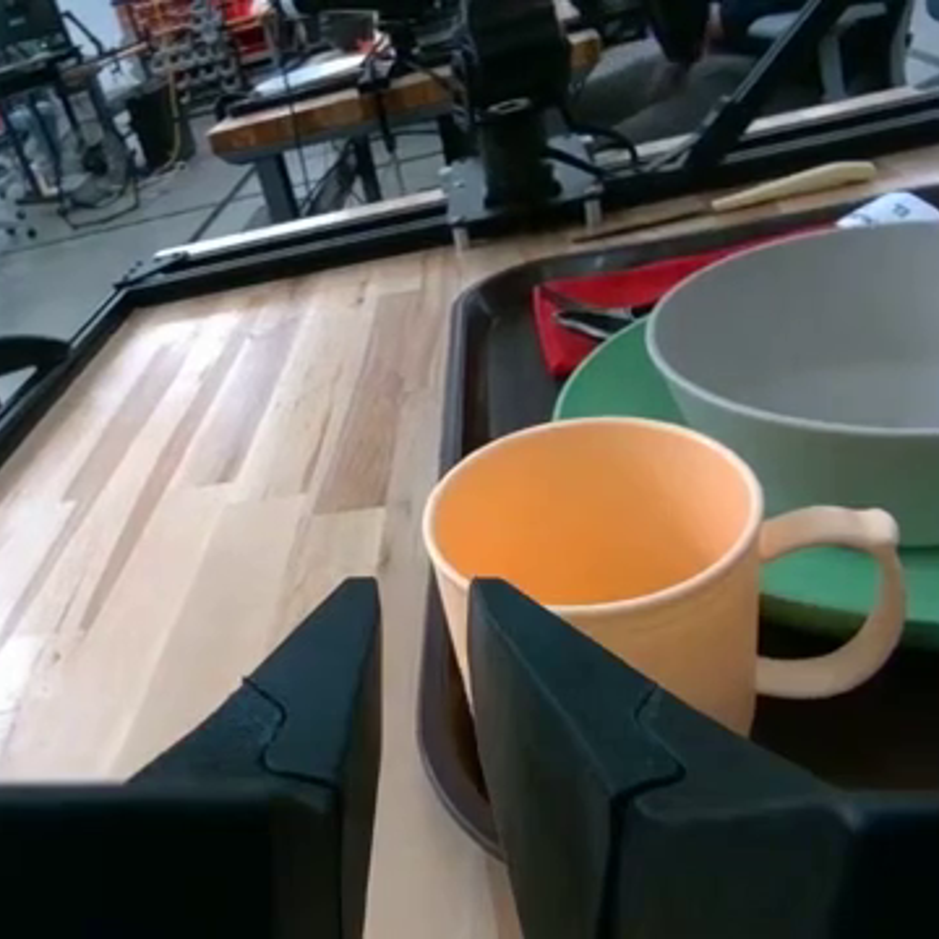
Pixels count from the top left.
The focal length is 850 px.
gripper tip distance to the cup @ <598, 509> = 157 millimetres.
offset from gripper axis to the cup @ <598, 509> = 62 millimetres right, 40 millimetres down.
